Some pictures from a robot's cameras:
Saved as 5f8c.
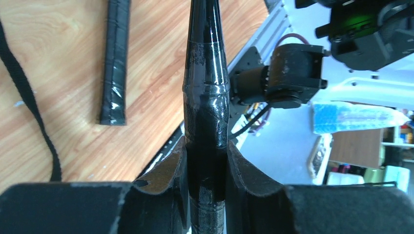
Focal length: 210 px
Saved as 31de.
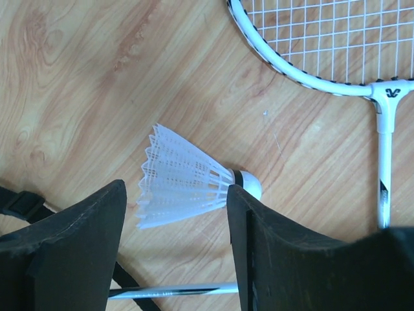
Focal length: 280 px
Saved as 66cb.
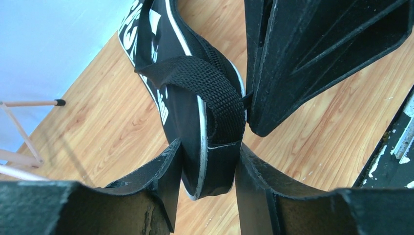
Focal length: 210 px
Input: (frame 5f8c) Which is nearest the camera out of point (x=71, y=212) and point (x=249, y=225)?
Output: Point (x=71, y=212), it seems.
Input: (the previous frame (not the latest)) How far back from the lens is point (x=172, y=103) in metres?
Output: 0.186 m from the camera.
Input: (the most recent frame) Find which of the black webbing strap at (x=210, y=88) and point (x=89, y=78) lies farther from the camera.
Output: That's point (x=89, y=78).
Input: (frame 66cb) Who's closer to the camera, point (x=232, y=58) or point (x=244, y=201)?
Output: I'd say point (x=244, y=201).
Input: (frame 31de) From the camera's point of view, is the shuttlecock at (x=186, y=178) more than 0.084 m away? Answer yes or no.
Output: Yes
